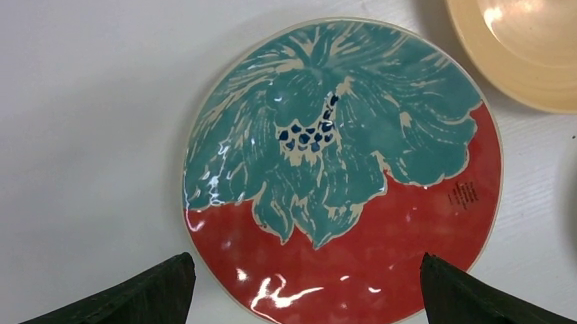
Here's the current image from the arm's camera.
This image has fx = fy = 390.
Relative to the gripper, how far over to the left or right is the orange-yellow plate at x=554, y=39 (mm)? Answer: Right 162 mm.
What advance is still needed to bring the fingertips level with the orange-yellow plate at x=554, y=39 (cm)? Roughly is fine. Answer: 17 cm.
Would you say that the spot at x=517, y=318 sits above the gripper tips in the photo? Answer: No.
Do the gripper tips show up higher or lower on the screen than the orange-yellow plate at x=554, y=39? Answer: Lower.
